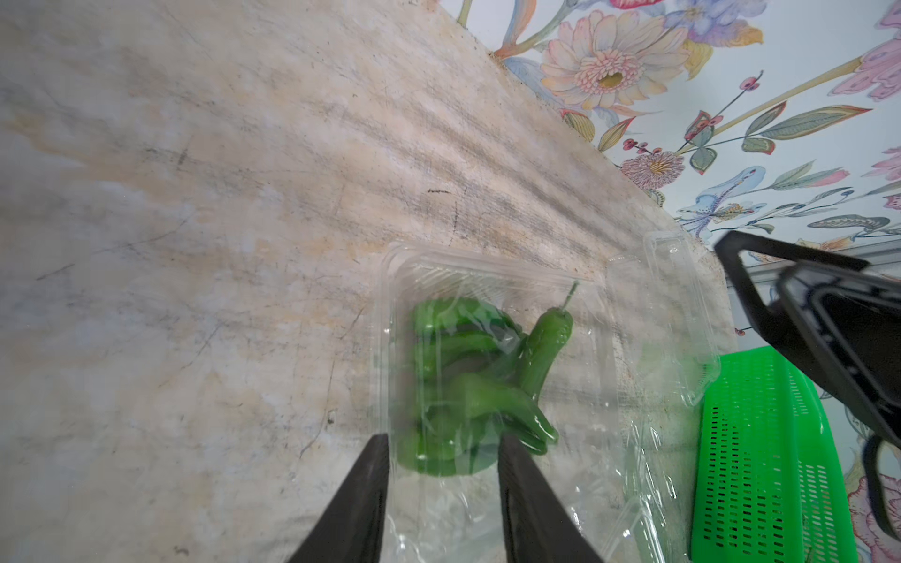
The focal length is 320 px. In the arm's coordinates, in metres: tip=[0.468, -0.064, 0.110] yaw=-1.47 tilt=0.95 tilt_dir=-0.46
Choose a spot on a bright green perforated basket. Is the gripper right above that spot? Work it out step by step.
Bright green perforated basket: at (771, 503)
Going straight down, the gripper lands at: (339, 419)
Gap right in the picture ≈ 0.433 m
Gap up in the picture ≈ -0.102 m
Picture right, in the arm's axes = (cos(yaw), sin(yaw)) = (cos(-1.47), sin(-1.47)) = (0.101, -0.995)
Picture up, in the arm's axes = (-sin(yaw), cos(yaw)) = (0.995, 0.101)
Move = gap right × picture right + gap up × picture up = 0.433 × (0.101, -0.995) + (-0.102) × (0.995, 0.101) = (-0.058, -0.441) m
Target = tip + move = (0.468, -0.064) + (-0.058, -0.441) = (0.410, -0.505) m
Length of the move = √((-0.058)² + (-0.441)²) = 0.445 m
Lined up (within 0.02 m)? 0.445 ≥ 0.02, so no
